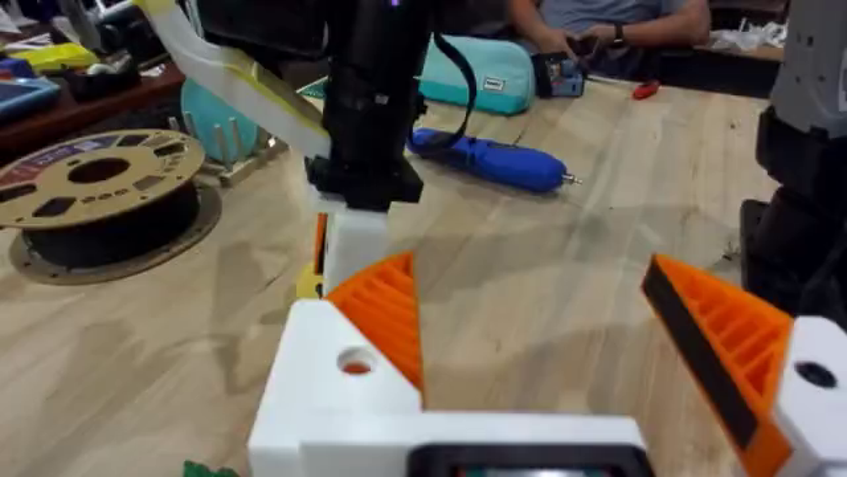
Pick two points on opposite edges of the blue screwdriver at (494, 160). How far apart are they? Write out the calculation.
Real size ≈ 4.5 cm
Opposite edges: (490, 180), (499, 143)
Size in pixels = sqrt((499 - 490)^2 + (180 - 143)^2) = 38 px
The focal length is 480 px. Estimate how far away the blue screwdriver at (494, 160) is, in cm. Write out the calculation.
Distance = focal length * real size / size in pixels = 480 * 4.5 / 38 = 56.8 cm
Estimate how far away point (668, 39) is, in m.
1.325
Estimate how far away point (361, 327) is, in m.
0.150
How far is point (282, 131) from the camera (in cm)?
28.0
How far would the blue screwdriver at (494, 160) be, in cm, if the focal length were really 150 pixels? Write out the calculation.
Distance = focal length * real size / size in pixels = 150 * 4.5 / 38 = 17.8 cm
